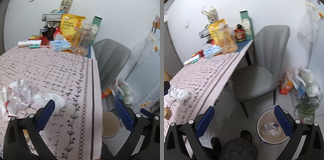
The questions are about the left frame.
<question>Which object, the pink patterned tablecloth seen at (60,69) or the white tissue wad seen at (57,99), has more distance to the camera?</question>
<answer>The pink patterned tablecloth is further.</answer>
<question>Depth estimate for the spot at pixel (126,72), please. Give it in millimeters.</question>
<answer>It's roughly 1035 mm from the lens.</answer>
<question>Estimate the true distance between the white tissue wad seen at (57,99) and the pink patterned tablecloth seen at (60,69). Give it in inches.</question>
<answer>Around 6.8 in.</answer>
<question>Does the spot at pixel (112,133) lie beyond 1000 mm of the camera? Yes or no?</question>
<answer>No</answer>
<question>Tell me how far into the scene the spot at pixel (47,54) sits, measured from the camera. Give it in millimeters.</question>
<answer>402 mm.</answer>
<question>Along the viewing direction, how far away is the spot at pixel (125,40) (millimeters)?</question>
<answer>Roughly 745 mm.</answer>
